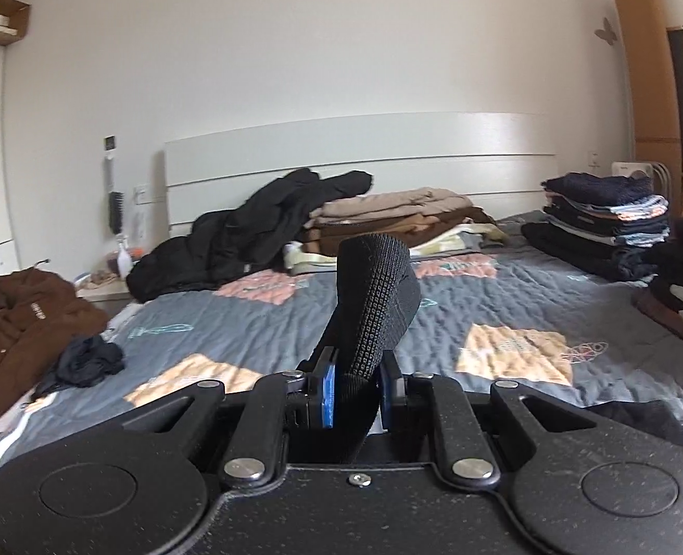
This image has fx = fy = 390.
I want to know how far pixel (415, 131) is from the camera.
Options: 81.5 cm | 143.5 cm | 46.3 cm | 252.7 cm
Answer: 143.5 cm
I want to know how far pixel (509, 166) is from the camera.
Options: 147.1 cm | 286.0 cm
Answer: 147.1 cm
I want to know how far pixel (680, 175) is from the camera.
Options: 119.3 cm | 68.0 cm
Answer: 119.3 cm
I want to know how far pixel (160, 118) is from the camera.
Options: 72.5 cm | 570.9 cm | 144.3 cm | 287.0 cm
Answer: 144.3 cm
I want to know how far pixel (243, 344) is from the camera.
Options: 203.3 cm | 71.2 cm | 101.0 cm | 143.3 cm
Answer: 71.2 cm
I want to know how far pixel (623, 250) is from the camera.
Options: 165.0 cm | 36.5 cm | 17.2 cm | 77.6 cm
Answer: 77.6 cm
